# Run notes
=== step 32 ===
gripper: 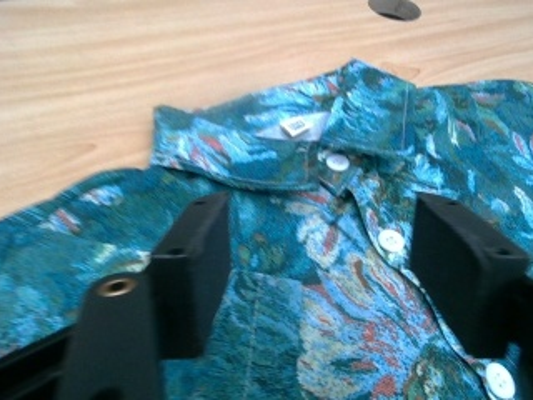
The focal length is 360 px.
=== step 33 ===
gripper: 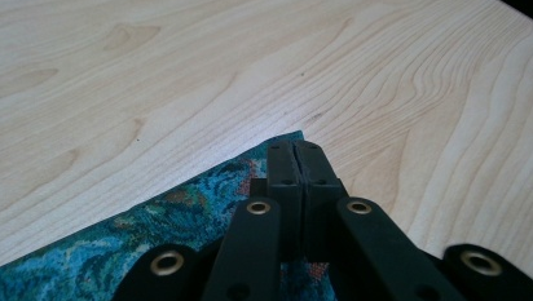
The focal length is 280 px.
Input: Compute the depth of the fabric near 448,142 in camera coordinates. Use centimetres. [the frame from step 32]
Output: 21.8 centimetres or so.
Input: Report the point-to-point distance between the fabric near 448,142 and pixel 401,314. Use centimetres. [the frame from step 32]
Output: Somewhere around 12.4 centimetres.
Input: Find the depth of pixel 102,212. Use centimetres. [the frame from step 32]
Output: Depth: 16.3 centimetres.
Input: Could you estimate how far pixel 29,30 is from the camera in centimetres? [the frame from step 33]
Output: 17.1 centimetres, roughly.
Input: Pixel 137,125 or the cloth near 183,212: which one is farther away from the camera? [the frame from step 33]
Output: Pixel 137,125 is the more distant one.
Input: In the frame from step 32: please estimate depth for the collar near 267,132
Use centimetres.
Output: 21.1 centimetres or so.
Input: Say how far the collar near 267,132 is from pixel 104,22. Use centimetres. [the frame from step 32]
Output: I'd say 16.5 centimetres.
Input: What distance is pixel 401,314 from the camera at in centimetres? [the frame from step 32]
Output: 14.6 centimetres.
